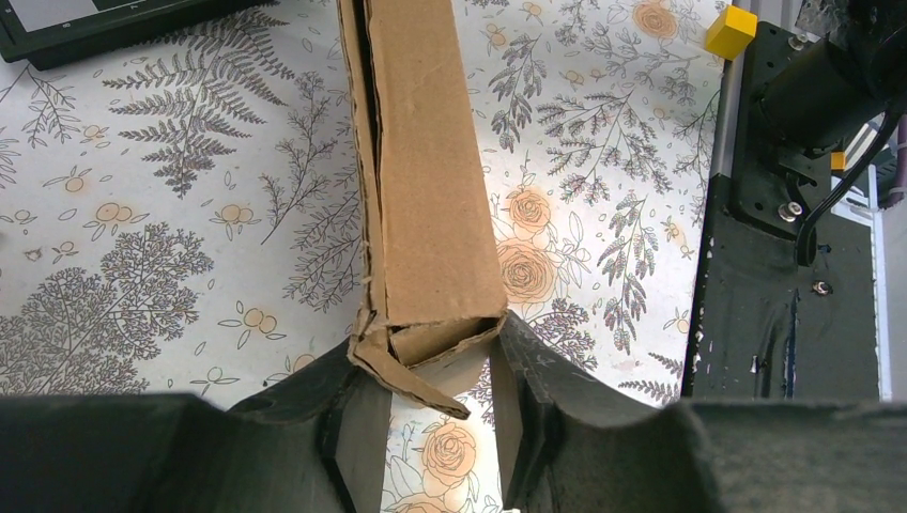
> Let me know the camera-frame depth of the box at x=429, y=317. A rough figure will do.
Around 0.11 m
